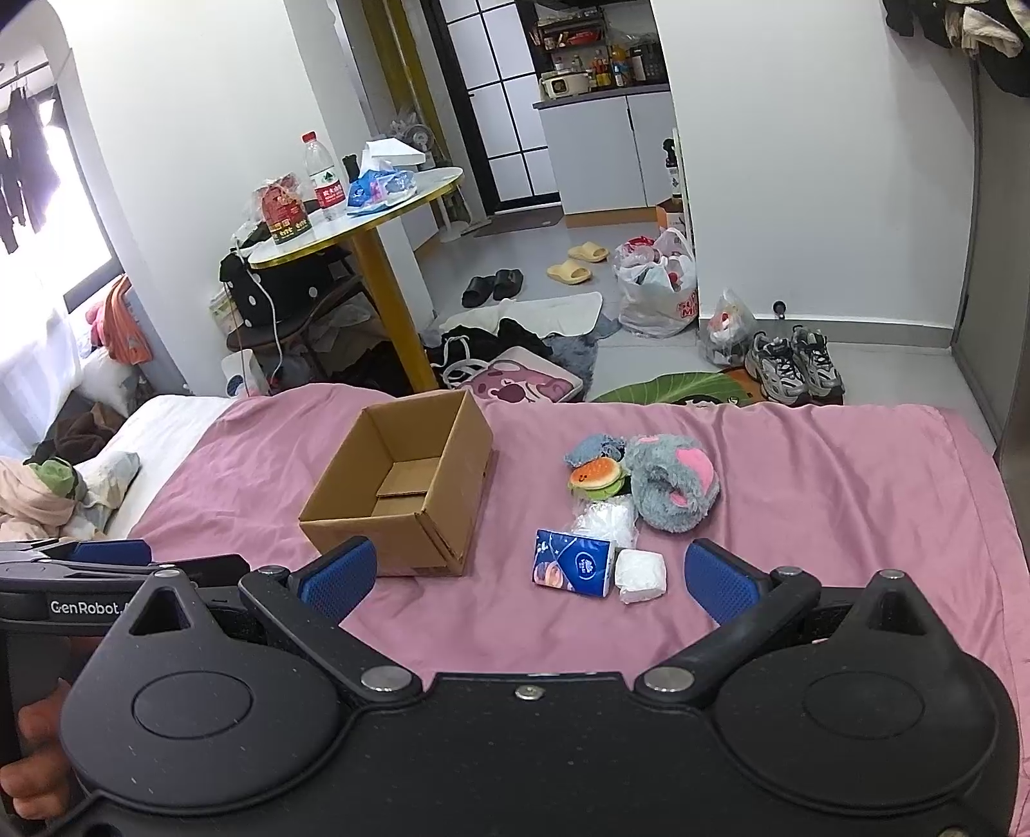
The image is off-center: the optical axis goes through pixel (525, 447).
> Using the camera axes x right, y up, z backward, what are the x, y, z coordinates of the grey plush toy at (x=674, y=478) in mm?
[126, -44, -404]
